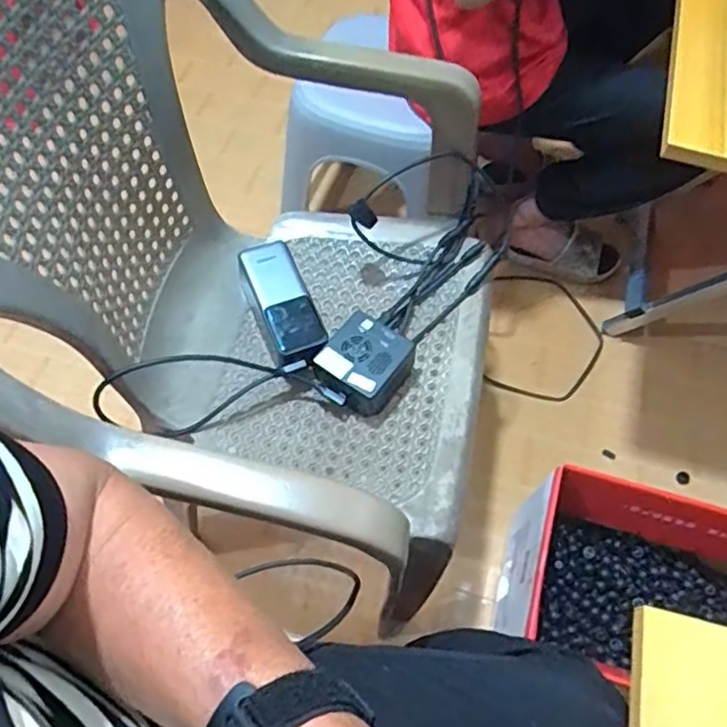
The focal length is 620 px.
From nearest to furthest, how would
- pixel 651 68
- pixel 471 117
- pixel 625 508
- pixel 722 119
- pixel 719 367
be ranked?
1. pixel 722 119
2. pixel 471 117
3. pixel 625 508
4. pixel 651 68
5. pixel 719 367

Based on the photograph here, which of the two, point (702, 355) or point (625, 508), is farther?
point (702, 355)

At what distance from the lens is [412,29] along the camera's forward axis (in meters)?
0.77

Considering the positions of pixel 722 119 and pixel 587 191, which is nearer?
pixel 722 119

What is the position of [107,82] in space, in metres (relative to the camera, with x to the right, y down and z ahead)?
(-0.209, -0.229, 0.506)

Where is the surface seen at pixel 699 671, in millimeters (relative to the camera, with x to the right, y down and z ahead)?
(176, 162, 326)

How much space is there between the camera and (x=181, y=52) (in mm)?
1271

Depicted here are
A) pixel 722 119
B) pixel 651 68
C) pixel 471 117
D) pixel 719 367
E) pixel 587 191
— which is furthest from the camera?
pixel 719 367

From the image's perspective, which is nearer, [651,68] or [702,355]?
[651,68]

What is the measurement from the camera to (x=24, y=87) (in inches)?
17.53

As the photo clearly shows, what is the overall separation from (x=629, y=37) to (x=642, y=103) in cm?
8.2

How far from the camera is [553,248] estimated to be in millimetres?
1066

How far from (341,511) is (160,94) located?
15.71 inches

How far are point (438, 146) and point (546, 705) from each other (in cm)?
50.0

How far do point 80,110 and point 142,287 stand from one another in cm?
16.4

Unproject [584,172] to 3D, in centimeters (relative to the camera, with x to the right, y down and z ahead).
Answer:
(31.8, -27.5, 89.2)

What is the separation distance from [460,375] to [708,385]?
0.56 metres

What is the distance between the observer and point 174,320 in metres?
0.63

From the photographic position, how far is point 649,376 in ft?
3.27

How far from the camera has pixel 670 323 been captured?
1.03 metres

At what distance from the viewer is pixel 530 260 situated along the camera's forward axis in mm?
1078

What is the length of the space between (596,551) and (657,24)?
666mm

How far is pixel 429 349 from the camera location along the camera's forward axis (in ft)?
2.16
